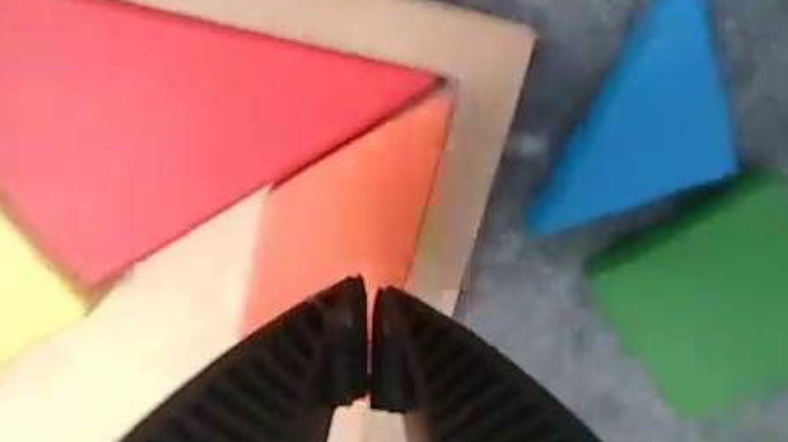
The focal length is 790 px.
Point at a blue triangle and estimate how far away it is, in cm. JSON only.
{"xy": [650, 119], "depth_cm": 12.1}
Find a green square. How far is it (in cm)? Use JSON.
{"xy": [724, 292], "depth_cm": 13.4}
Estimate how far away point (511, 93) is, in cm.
12.0
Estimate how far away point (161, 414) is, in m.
0.093
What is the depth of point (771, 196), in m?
0.127
